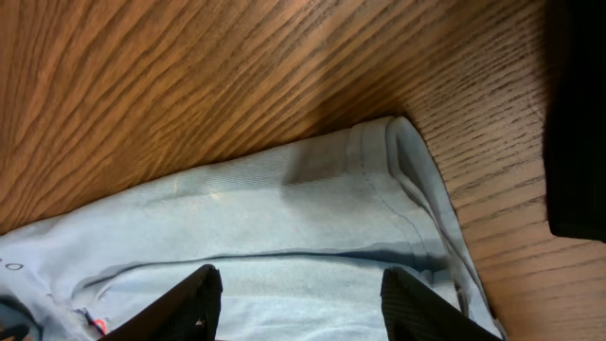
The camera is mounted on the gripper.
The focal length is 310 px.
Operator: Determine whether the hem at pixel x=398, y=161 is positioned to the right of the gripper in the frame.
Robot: Yes.
